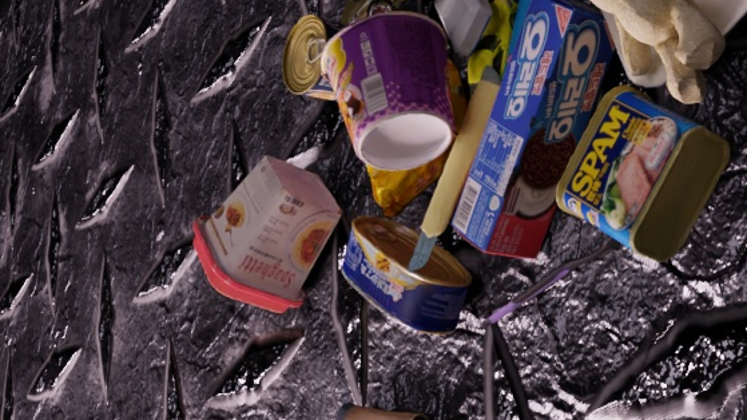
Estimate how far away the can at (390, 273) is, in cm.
106.7
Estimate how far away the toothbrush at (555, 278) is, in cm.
95.2
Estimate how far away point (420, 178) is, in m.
1.09
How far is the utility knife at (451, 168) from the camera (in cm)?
100.8
